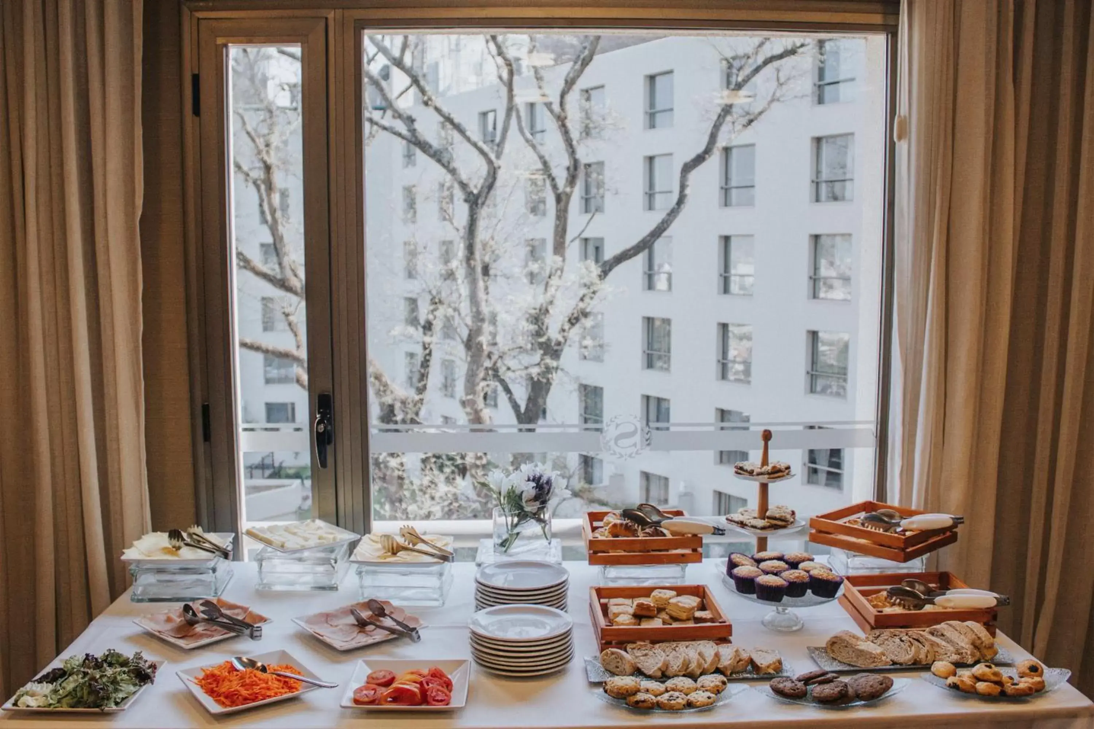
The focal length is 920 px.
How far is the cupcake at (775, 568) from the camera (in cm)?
208.2
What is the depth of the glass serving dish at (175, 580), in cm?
219.1
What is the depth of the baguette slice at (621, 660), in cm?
179.6
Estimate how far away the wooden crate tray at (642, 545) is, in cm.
213.9
